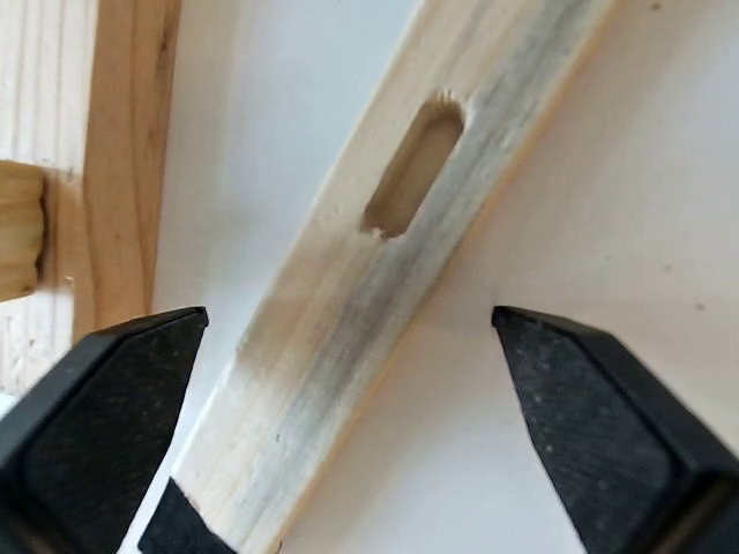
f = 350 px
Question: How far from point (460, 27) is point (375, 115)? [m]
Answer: approximately 0.027 metres

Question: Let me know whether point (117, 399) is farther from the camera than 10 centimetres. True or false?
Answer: false

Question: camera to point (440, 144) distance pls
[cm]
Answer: approximately 9.0 centimetres

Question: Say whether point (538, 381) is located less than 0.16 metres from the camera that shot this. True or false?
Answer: true

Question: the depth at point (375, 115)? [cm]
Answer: approximately 9.0 centimetres

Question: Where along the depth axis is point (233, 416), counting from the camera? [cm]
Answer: approximately 10.9 centimetres

